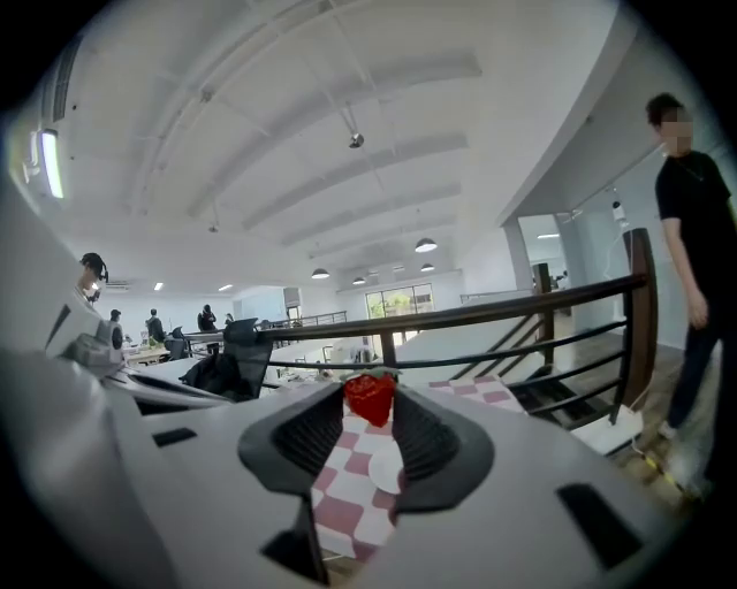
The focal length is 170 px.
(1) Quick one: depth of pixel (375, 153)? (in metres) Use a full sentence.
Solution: From where the picture was taken, pixel (375, 153) is about 2.624 m away.
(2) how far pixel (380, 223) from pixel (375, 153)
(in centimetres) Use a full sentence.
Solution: The Euclidean distance from pixel (380, 223) to pixel (375, 153) measures 226.8 cm.
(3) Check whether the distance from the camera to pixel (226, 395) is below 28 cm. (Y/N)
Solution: N
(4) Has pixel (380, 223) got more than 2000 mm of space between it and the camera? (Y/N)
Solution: Y
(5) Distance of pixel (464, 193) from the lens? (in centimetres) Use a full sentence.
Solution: From the lens, pixel (464, 193) is about 351.0 cm away.
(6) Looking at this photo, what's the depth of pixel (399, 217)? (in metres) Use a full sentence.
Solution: The camera sees pixel (399, 217) at a depth of 4.646 m.
